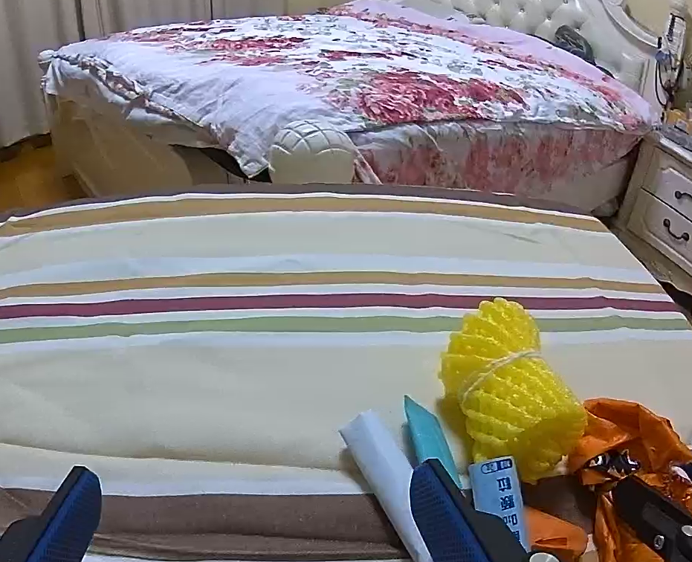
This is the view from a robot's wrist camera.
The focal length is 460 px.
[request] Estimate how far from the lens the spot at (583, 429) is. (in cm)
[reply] 16.5
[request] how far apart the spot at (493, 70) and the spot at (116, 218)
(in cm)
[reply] 109.2
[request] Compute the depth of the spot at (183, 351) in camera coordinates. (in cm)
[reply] 21.2
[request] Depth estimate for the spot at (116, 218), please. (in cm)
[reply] 31.1
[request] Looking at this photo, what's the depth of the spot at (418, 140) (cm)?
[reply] 62.2
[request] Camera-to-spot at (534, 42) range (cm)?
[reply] 161.5
